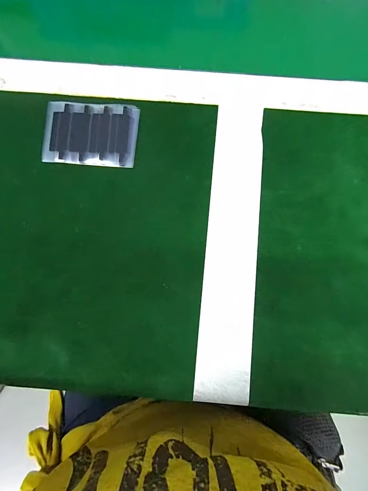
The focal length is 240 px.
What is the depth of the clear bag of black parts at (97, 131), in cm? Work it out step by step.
Endpoints: (44, 134), (137, 134)
Real size ≈ 10.0 cm
Apparent size = 137 - 44 = 93 px
Distance from the camera = focal length × real size / apparent size = 240 × 10.0 / 93 = 25.8 cm
